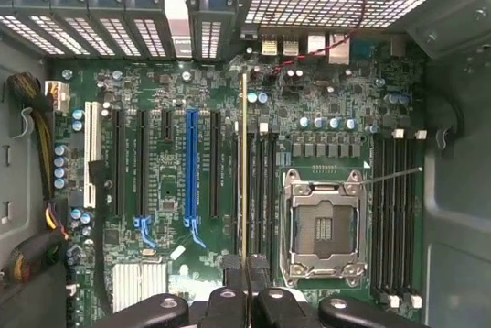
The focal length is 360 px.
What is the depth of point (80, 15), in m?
0.20
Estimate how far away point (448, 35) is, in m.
0.24
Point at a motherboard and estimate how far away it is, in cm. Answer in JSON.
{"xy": [330, 127], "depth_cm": 30.9}
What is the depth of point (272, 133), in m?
0.29
